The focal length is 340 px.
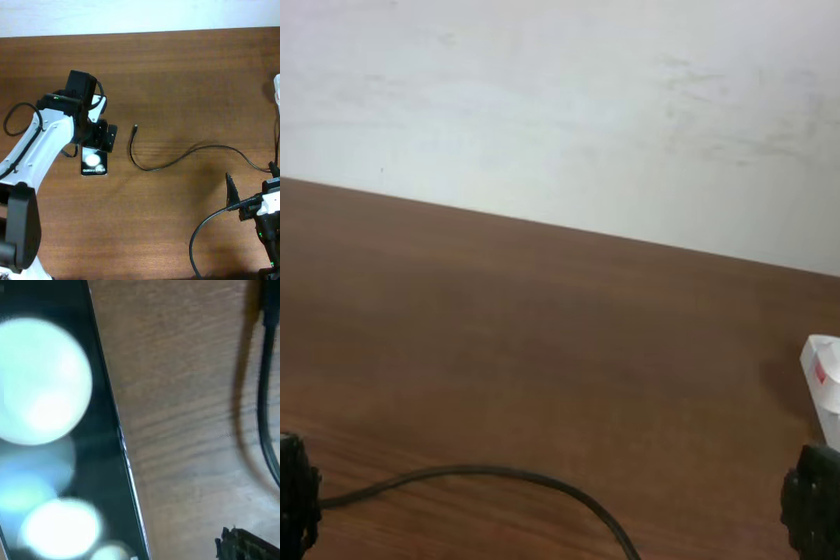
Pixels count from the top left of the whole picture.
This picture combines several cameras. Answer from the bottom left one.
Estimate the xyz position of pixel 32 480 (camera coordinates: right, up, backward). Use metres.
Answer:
(-0.051, -0.029, -0.152)

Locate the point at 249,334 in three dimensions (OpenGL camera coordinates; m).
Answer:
(0.049, 0.039, -0.168)

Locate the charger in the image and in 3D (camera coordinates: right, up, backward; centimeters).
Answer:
[266, 433], at (5.7, -0.6, -17.1)

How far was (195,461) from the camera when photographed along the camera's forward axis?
0.18 meters

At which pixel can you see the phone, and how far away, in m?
(34,435), 0.147 m

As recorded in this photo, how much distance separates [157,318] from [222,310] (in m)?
0.03

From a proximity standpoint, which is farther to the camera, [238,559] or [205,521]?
[205,521]

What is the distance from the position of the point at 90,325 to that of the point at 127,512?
9.1 cm

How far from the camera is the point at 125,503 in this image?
0.545 ft

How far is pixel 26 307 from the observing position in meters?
0.13

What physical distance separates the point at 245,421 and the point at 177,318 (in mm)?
60

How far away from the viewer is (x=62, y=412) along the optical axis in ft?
0.48

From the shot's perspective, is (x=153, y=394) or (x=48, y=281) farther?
(x=153, y=394)

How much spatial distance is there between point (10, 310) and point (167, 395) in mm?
81

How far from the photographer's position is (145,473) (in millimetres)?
171

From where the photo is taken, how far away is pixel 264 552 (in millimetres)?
87

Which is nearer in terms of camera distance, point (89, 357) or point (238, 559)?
point (238, 559)

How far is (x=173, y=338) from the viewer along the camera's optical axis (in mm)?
160

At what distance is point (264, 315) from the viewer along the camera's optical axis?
161 mm
